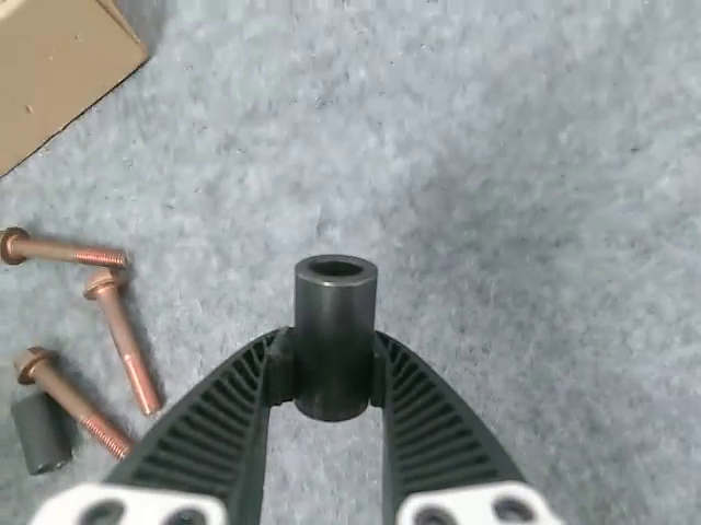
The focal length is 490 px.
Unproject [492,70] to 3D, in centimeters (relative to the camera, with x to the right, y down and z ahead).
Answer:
(6.5, -9.5, 24.5)

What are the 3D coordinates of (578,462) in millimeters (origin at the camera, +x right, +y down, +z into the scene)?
(87, 79, 197)

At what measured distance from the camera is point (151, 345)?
0.244 m

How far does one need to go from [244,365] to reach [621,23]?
24.2cm

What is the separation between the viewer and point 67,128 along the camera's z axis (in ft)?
0.941

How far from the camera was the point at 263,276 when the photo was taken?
241 mm

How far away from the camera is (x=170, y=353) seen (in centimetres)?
24.1

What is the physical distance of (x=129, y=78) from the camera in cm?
28.7

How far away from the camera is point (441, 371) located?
0.215m

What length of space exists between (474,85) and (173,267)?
6.94 inches

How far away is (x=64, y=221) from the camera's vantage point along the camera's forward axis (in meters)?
0.271

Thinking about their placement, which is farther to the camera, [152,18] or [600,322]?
[152,18]

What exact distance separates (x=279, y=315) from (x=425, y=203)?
3.44 inches

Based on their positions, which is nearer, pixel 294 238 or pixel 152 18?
pixel 294 238

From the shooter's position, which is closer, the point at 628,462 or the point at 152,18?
the point at 628,462

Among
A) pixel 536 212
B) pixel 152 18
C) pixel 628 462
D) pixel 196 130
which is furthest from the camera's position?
pixel 152 18

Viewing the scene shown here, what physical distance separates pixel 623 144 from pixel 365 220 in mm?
122

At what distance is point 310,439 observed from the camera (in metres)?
0.219

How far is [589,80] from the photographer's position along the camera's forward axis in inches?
9.23

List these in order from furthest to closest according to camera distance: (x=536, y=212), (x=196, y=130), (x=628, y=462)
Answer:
(x=196, y=130) > (x=536, y=212) > (x=628, y=462)

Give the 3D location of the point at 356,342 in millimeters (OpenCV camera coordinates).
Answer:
(-1, 18, 113)

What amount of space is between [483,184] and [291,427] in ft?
0.466

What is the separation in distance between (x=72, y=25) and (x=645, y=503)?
331 millimetres
